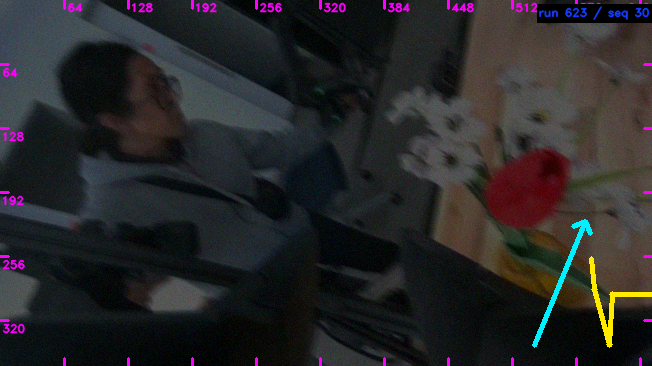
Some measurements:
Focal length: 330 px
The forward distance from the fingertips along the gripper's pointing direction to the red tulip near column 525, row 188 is 32 mm.
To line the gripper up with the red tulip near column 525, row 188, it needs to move 69 mm right.
